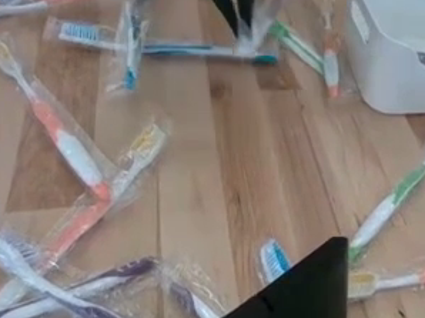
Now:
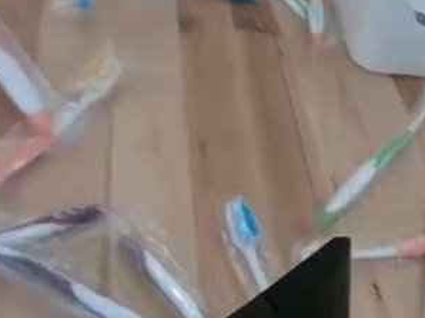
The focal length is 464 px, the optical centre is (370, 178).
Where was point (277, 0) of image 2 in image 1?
[295, 59]
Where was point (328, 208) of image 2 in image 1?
[353, 244]
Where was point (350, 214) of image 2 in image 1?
[373, 248]
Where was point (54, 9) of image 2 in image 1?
[107, 92]
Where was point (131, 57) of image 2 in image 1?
[172, 126]
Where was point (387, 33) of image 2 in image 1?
[395, 78]
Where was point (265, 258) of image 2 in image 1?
hidden
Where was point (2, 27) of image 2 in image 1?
[65, 113]
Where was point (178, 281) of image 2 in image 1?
out of view
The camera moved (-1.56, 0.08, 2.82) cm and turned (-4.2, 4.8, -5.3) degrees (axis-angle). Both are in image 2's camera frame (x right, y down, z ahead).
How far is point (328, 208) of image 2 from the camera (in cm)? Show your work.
In image 1: (353, 244)
Lens distortion: small
Without the rotation = (353, 244) rotated by (4.2, -4.8, 5.3) degrees = (310, 206)
Shift in x = 310 − 328 = -18 px
Pixels from centre = 310 − 370 = -60 px
Depth = (focal length × move right − pixels from centre × move ahead) ÷ shift = (464 × (-1.56) − (-60) × 2.82) ÷ (-18) = (-723.84 − (-169.2)) ÷ (-18) = -554.64 ÷ (-18) = 30.8 cm
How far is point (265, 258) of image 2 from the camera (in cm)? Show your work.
In image 1: hidden, so can't triangulate
Estimated depth ≈ 27.0 cm
